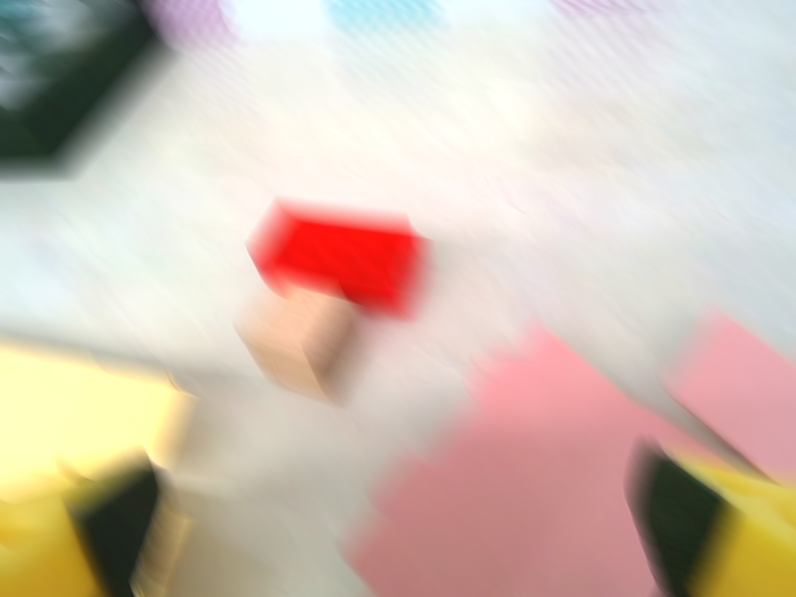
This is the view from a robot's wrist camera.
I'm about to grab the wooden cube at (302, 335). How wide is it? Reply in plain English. Side to side, the width of the wooden cube at (302, 335) is about 1.6 in.
